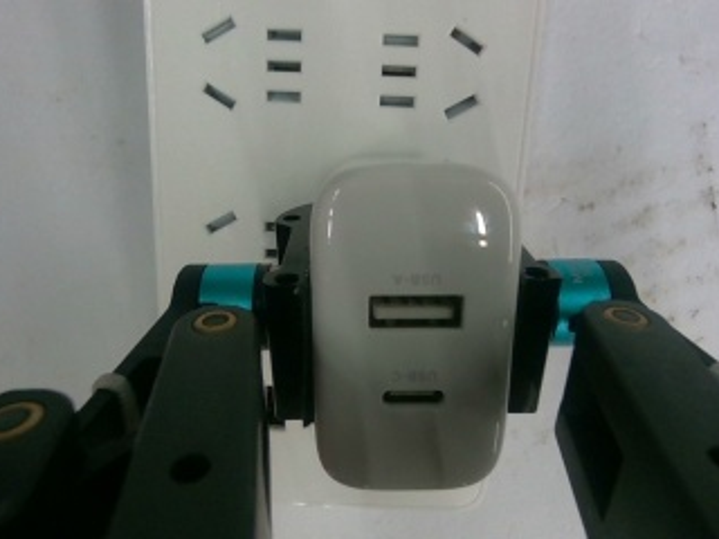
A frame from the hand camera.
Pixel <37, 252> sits 14.6 centimetres from the camera.
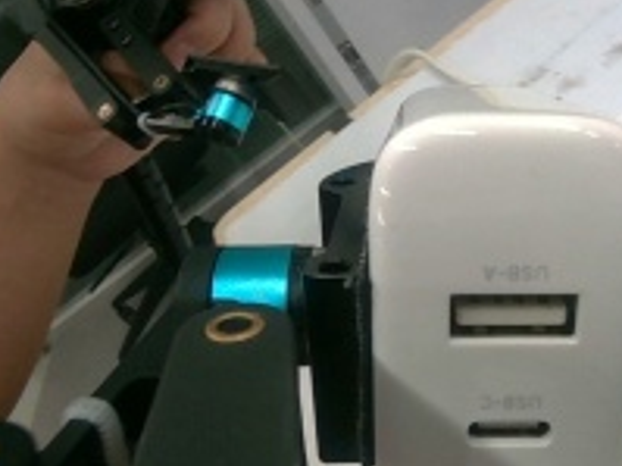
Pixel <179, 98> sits 24.5 centimetres from the camera.
